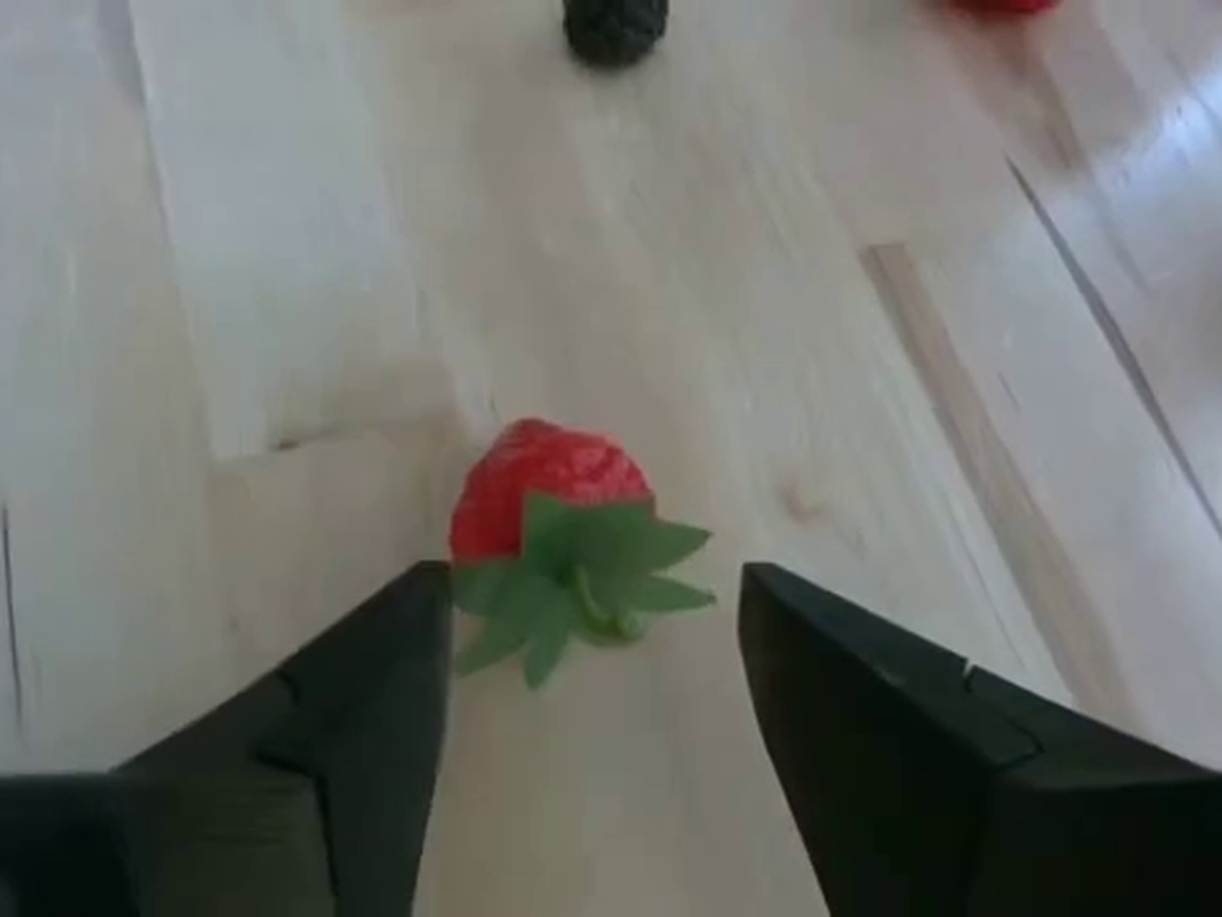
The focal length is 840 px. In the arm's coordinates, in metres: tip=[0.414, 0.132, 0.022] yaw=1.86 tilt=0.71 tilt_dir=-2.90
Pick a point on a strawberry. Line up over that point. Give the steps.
Strawberry: at (548, 500)
Going straight down, the gripper lands at: (606, 620)
Gap right in the image ≈ -0.009 m
Gap up in the image ≈ 0.016 m
Image right, in the arm's axes = (cos(yaw), sin(yaw)) = (cos(1.86), sin(1.86)) = (-0.285, 0.958)
Image up, in the arm's axes = (-sin(yaw), cos(yaw)) = (-0.958, -0.285)
Move = gap right × image right + gap up × image up = -0.009 × (-0.285, 0.958) + 0.016 × (-0.958, -0.285) = (-0.013, -0.013) m
Goal = tip + move = (0.414, 0.132) + (-0.013, -0.013) = (0.401, 0.119) m
Length of the move = √((-0.013)² + (-0.013)²) = 0.018 m
Lined up before the move (within 0.02 m)? 0.018 < 0.02, so yes
